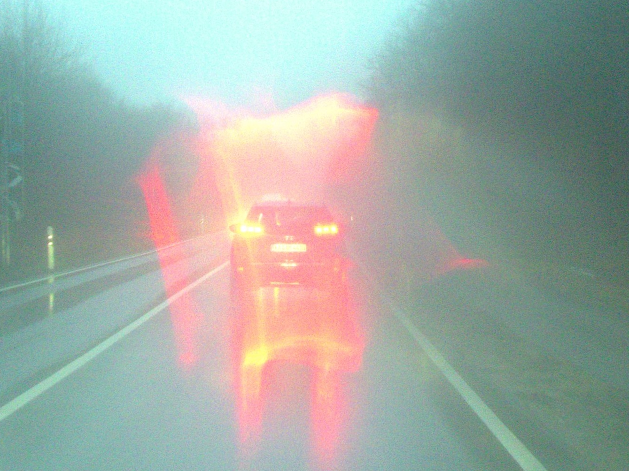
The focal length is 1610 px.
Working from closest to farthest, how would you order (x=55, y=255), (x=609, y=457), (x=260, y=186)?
1. (x=609, y=457)
2. (x=260, y=186)
3. (x=55, y=255)

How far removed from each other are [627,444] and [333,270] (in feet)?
40.8

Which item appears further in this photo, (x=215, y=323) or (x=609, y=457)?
(x=215, y=323)

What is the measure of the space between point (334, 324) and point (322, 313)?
0.76 ft

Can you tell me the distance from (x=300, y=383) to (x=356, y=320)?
119 centimetres

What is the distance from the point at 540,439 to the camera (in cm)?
1000

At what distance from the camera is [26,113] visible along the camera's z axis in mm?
41031

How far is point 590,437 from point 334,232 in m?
12.3

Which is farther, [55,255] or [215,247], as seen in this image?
[55,255]

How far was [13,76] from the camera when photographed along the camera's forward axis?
40.9m

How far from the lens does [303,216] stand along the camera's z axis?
75.1 ft

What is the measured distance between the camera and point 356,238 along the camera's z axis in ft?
75.2

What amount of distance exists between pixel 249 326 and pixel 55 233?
16.9m

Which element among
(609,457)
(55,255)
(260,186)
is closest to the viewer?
(609,457)

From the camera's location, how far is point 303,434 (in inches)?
892

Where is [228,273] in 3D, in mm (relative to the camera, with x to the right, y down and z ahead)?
(-1223, 530, 22781)

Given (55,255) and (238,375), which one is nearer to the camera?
(238,375)

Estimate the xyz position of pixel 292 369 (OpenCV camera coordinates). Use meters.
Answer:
(-0.30, 1.89, 22.78)

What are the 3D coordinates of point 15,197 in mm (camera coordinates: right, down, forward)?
(-7589, -967, 40862)

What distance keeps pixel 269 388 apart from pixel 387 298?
83.0 inches

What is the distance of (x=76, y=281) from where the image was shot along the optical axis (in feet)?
128

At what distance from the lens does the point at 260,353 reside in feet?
75.2

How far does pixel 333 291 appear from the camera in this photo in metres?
22.8
